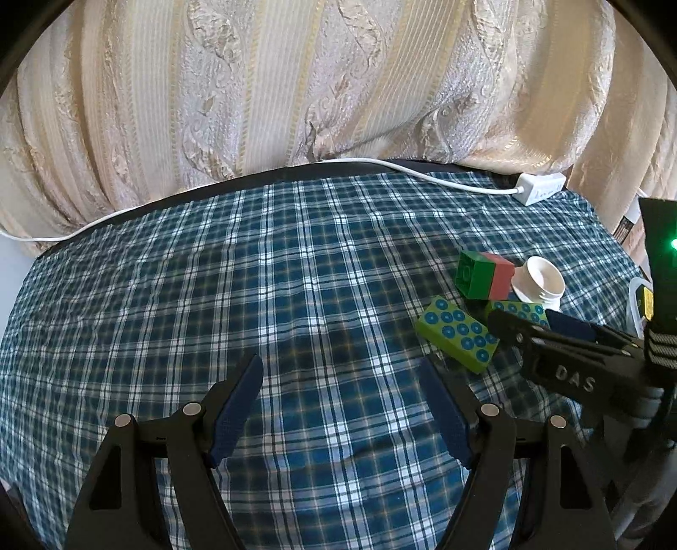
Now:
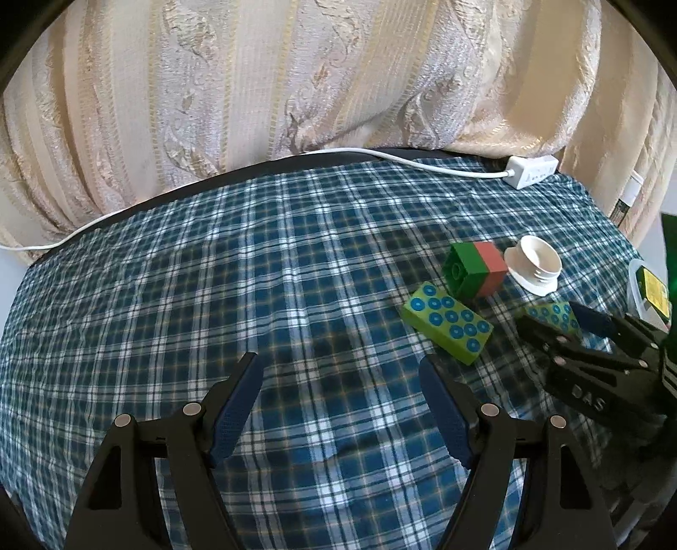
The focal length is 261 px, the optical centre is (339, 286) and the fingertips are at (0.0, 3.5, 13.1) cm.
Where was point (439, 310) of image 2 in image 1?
[451, 323]
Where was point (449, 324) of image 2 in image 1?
[460, 337]
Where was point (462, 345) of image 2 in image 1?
[472, 355]
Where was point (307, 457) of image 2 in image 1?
[326, 458]
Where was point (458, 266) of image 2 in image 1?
[467, 268]
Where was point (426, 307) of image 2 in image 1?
[439, 320]
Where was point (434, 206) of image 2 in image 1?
[446, 221]
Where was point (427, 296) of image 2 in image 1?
[440, 310]
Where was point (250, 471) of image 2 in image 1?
[270, 471]
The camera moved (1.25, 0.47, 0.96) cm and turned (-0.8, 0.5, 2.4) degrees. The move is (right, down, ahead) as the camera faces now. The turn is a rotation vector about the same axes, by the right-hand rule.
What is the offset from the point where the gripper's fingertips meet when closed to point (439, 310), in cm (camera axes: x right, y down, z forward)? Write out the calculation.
In image 1: (451, 323)
Lens distortion: too large to triangulate
Depth by eye ≈ 16.1 cm
Right of the camera ≈ 6.6 cm
Down from the camera ≈ 1.5 cm
Offset = (right, down, depth) − fingertips = (6.6, 1.5, 16.1) − (0.0, 3.5, 13.1) = (6.6, -2.0, 3.0) cm
Between the fingers? no
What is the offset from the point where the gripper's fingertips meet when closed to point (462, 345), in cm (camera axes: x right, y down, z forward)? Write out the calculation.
In image 1: (472, 355)
Lens distortion: too large to triangulate
Depth by eye ≈ 14.6 cm
Right of the camera ≈ 7.6 cm
Down from the camera ≈ 3.6 cm
Offset = (right, down, depth) − fingertips = (7.6, 3.6, 14.6) − (0.0, 3.5, 13.1) = (7.6, 0.1, 1.5) cm
Between the fingers? no
